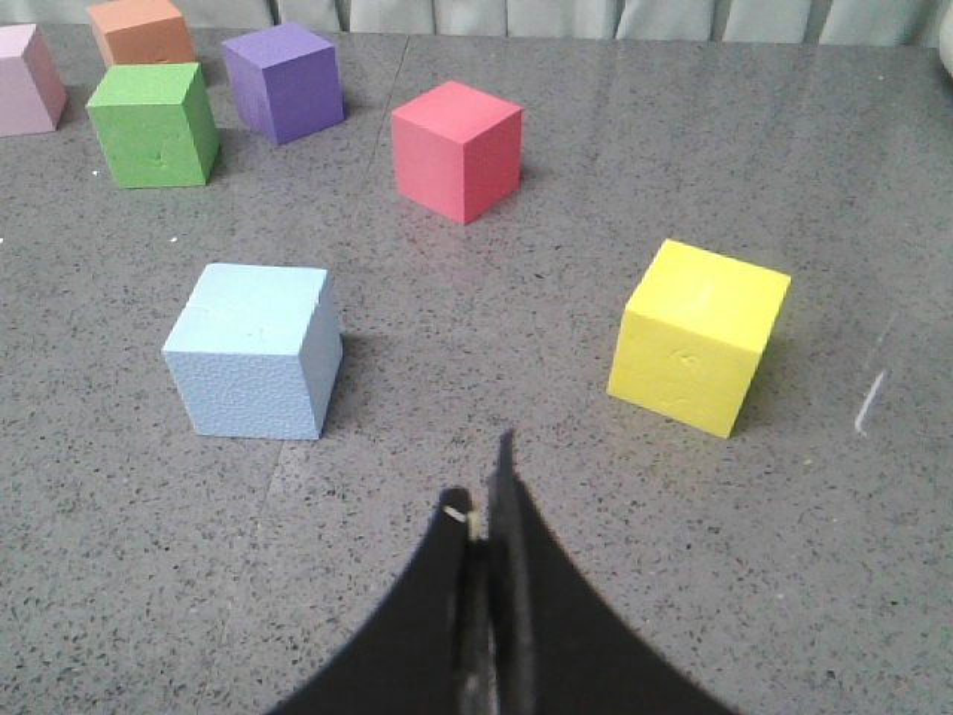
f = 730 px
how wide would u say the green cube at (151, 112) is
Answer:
Approximately 3.1in.
